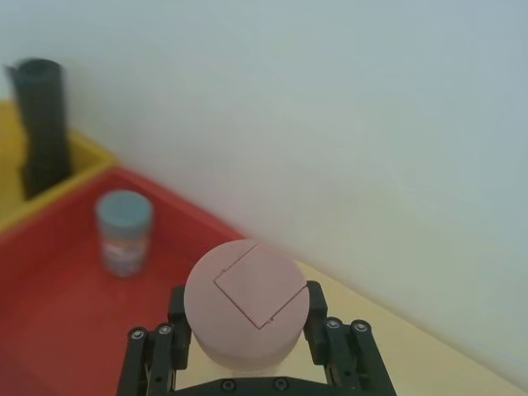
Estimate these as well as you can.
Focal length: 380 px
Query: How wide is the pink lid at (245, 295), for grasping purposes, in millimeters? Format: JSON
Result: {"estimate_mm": 50}
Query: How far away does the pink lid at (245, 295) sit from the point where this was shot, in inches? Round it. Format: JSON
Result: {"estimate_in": 6}
